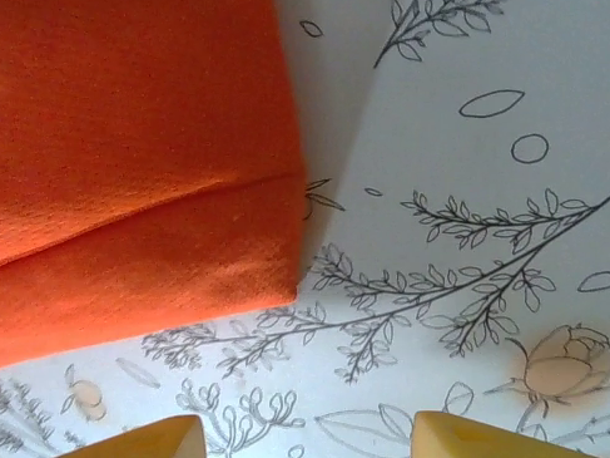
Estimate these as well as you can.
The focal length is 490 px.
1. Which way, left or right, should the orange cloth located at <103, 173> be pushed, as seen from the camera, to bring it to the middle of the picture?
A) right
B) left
A
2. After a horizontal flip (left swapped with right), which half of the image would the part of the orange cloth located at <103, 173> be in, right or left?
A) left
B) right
B
